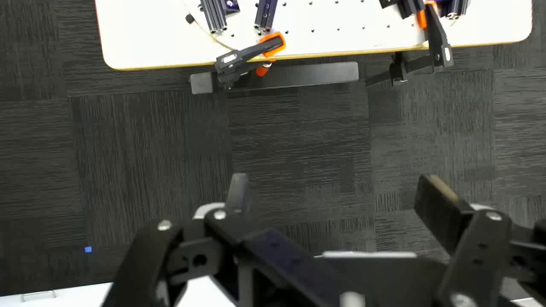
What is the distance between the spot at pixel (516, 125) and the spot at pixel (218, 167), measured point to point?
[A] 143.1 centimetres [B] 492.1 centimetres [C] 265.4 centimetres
A
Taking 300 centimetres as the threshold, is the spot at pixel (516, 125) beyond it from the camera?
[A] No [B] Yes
A
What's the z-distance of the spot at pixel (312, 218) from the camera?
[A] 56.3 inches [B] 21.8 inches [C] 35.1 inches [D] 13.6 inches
A
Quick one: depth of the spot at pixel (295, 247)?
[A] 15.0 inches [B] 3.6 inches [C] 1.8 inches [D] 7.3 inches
B
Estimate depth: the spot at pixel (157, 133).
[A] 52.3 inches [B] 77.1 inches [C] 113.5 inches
A
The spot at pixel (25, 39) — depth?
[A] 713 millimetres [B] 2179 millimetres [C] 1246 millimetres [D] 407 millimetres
C
